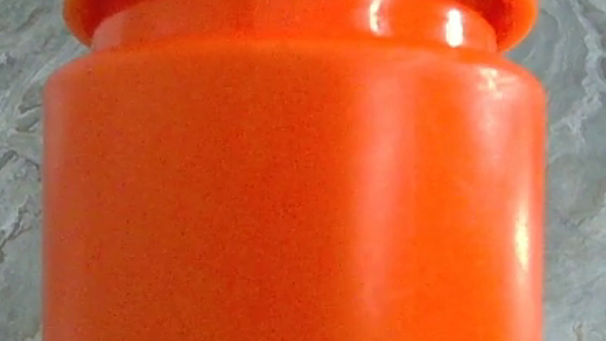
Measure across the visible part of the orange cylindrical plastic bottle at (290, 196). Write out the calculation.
Actual size ~ 4.4 cm
Endpoints: (44, 194), (540, 200)
Size in the image = sqrt((540 - 44)**2 + (200 - 194)**2) = 496 px
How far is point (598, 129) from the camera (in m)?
0.402
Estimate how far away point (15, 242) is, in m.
0.360
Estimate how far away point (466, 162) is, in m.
0.051
